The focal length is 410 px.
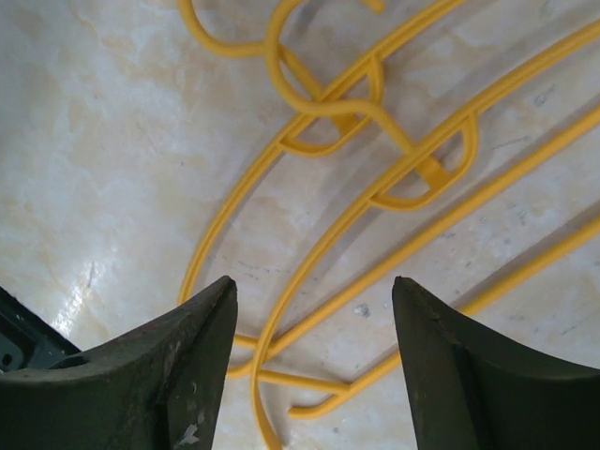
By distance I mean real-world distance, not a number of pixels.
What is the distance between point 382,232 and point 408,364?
0.107 meters

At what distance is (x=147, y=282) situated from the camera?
0.268m

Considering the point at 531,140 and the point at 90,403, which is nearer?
the point at 90,403

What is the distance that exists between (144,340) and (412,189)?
15.9cm

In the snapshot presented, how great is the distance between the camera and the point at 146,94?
23.3cm

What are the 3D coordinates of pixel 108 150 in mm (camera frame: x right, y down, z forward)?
(-114, -44, 249)

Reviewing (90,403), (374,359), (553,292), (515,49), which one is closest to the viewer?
(90,403)

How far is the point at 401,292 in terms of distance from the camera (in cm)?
13.2

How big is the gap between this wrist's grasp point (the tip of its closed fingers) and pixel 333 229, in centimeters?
7.8

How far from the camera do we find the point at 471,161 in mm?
184

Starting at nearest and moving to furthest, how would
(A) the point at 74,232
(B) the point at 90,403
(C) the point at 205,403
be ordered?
1. (B) the point at 90,403
2. (C) the point at 205,403
3. (A) the point at 74,232

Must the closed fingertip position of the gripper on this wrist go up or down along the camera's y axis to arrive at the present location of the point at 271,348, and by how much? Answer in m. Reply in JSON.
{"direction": "down", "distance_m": 0.056}

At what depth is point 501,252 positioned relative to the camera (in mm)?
207

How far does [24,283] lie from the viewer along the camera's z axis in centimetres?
29.3

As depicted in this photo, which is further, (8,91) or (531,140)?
(8,91)

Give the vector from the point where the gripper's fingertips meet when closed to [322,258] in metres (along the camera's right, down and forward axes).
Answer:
(0.006, -0.002, 0.085)

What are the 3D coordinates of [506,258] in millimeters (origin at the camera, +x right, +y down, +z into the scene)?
(110, 18, 207)

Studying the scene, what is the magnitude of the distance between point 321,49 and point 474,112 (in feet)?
0.269

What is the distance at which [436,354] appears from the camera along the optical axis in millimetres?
91

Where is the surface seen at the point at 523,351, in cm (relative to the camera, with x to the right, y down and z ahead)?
(4.5, 2.5, 7.8)

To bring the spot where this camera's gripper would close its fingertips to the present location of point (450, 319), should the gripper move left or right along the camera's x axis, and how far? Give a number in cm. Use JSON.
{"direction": "right", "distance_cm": 3.1}

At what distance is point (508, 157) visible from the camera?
0.637ft

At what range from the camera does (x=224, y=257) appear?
24.9 centimetres

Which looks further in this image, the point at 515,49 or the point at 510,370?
the point at 515,49

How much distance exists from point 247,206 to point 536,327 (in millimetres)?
175

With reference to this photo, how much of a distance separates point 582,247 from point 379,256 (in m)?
0.104

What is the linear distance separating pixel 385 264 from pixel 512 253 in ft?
0.220
